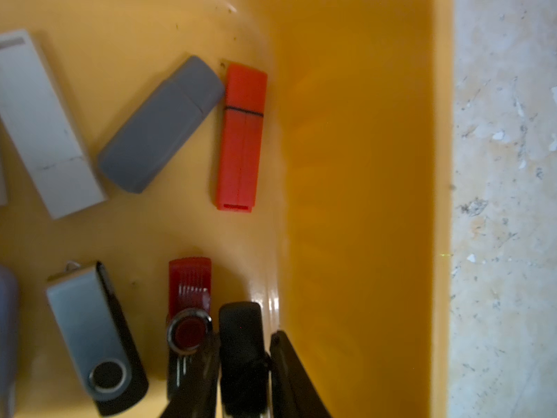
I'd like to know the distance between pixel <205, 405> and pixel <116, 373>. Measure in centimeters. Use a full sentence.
distance from pixel <205, 405> to pixel <116, 373> is roughly 4.6 centimeters
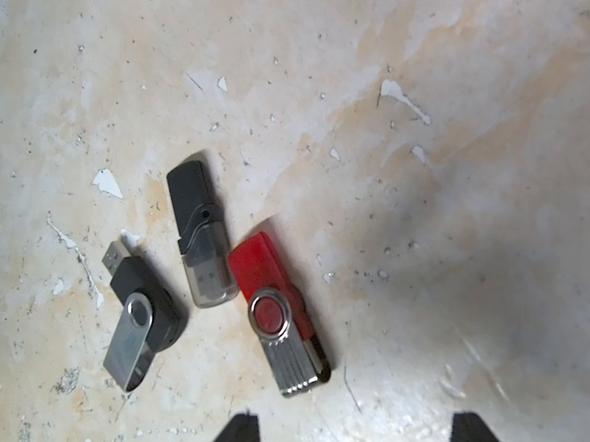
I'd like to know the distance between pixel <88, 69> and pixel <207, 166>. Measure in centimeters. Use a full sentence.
distance from pixel <88, 69> to pixel <207, 166> is roughly 8.5 centimeters
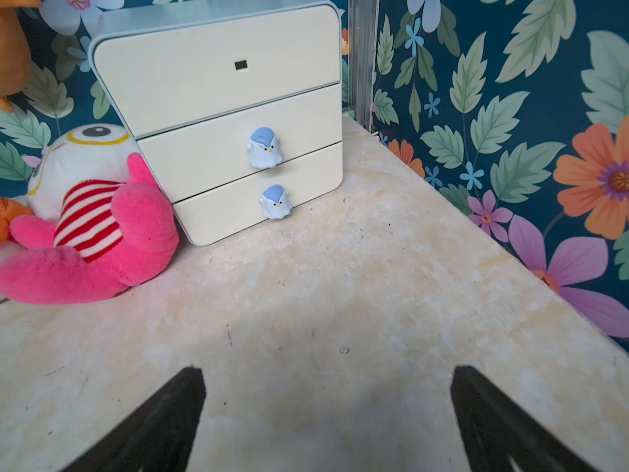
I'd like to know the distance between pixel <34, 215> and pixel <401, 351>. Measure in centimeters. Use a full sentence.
distance from pixel <34, 215> to pixel <401, 351> is roughly 32.8 centimeters
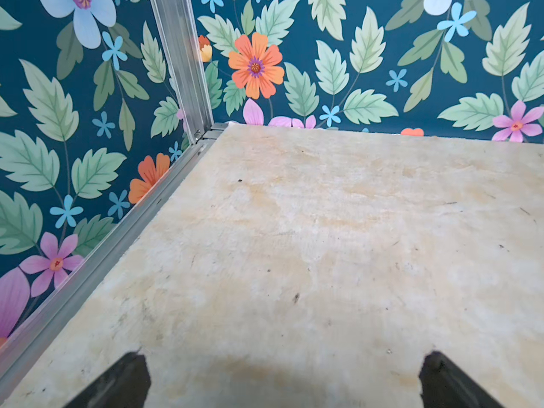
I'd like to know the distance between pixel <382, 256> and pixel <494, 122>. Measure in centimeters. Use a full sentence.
distance from pixel <382, 256> to pixel <494, 122> is roughly 28.8 centimeters
